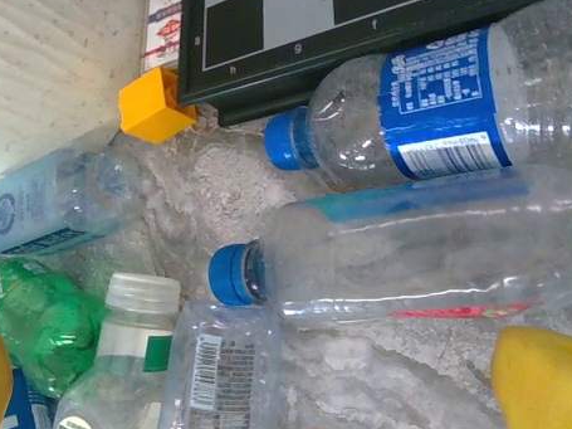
The side of the image the green bottle at [48, 322] must move toward to reach the blue cap at [226, 282] is the right.
For the blue-labelled bottle at [73, 196] to get to the blue cap at [226, 282], it must be dragged across the image to the right.
the on-screen vertical direction for getting the blue-labelled bottle at [73, 196] to the green bottle at [48, 322] is down
Toward the blue cap at [226, 282], the blue-labelled bottle at [73, 196] must move in the image in this vertical direction: down.
